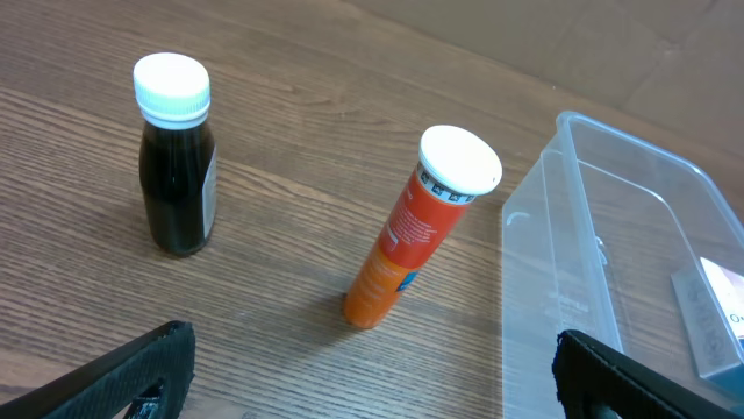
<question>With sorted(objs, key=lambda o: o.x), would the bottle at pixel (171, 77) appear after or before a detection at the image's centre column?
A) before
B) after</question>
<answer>A)</answer>
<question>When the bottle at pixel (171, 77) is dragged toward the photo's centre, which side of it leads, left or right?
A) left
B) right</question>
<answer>B)</answer>
